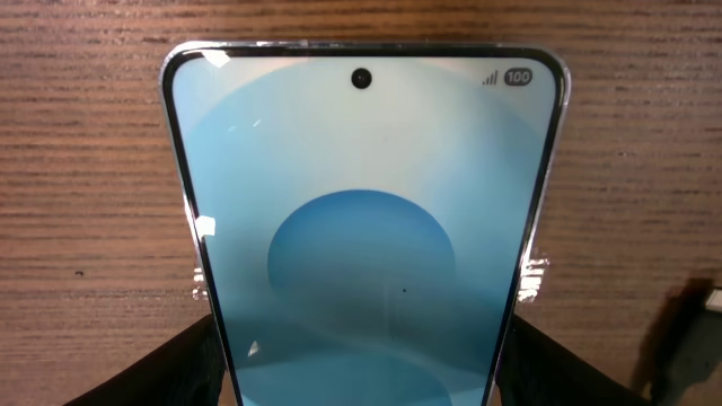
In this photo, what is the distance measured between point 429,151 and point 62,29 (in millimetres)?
75

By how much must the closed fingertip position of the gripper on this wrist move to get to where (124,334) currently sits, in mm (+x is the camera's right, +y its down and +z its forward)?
(-66, 3, 6)

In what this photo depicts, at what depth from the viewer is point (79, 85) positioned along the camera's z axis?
7.4cm

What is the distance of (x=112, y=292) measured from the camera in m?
0.096

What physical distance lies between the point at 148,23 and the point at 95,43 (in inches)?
0.46

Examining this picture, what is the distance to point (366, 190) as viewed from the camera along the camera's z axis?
73 mm

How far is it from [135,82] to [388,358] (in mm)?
85

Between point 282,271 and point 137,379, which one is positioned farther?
point 282,271

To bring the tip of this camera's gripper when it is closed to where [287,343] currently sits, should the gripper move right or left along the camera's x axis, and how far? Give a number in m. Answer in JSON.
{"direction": "left", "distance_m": 0.017}

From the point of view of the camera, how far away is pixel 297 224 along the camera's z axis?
0.251ft

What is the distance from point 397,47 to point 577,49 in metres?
0.038

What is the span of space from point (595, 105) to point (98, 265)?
124 mm

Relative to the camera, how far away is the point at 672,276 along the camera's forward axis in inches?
3.84

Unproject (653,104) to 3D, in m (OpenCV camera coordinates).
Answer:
(0.063, -0.022, 0.079)

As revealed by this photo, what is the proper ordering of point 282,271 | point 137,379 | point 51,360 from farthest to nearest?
point 51,360 → point 282,271 → point 137,379

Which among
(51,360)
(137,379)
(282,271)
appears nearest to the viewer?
(137,379)

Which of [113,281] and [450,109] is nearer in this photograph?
[450,109]

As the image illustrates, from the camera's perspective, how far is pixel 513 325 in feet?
0.278

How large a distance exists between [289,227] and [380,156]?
24 mm

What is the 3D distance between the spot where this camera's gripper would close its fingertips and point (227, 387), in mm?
45

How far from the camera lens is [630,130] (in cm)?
8.1

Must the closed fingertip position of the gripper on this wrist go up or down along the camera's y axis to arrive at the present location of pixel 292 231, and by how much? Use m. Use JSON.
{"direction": "up", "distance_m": 0.028}

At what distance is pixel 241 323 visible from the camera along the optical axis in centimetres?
8.7

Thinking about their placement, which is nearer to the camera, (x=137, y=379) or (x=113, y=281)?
(x=137, y=379)

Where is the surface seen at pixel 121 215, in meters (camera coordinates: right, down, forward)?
(-0.057, 0.003, 0.087)

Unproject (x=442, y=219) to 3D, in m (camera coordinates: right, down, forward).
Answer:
(0.017, 0.003, 0.076)

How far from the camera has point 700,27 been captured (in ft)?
0.237
